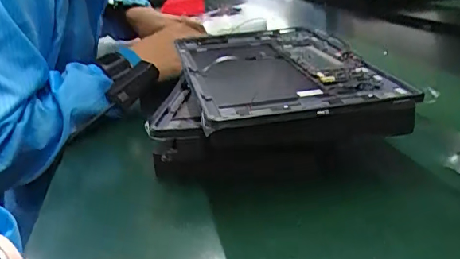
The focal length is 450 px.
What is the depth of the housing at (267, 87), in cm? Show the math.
Edge pixels: (152, 115), (424, 97)
Actual size ≈ 26.4 cm
Apparent size = sqrt((424 - 152)^2 + (115 - 97)^2) = 273 px
Depth = focal length * actual size / apparent size = 450 * 26.4 / 273 = 43.5 cm
